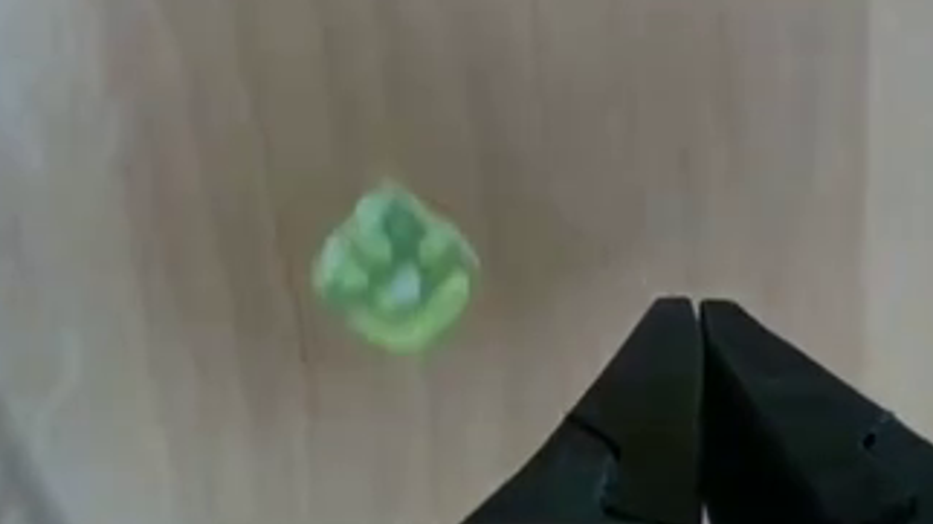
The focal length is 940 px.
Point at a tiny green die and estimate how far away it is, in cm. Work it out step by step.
Location: (392, 267)
Edge pixels: (346, 220), (453, 326)
Apparent size = √((453 − 346)² + (326 − 220)²) = 151 px
True size ≈ 1.9 cm
Distance = focal length × true size ÷ apparent size = 940 × 1.9 ÷ 151 = 11.8 cm
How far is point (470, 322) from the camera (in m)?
0.117
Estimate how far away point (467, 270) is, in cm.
11.6
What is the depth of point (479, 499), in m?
0.124
